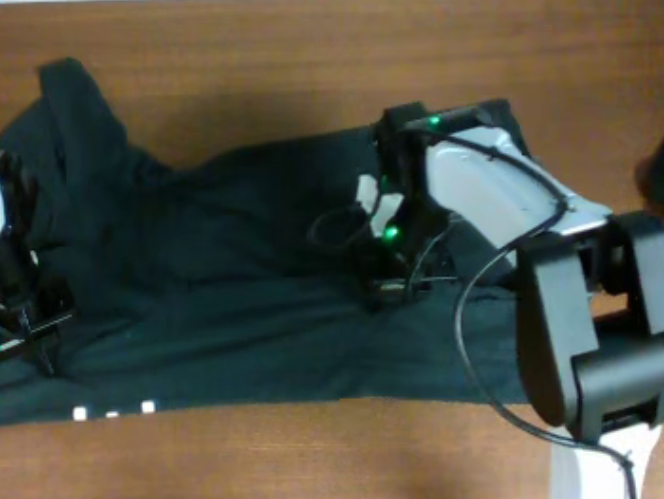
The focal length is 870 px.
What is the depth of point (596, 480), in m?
0.592
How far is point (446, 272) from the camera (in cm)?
87.2
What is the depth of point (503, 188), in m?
0.620
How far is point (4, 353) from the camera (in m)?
0.831
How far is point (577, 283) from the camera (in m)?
0.533
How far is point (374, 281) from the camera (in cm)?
84.1
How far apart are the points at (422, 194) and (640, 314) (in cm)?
24.6
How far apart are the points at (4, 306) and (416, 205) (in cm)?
39.3
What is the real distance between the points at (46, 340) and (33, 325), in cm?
2.3
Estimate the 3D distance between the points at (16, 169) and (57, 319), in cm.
16.6
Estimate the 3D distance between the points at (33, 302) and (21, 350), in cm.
5.2
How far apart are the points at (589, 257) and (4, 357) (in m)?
0.539
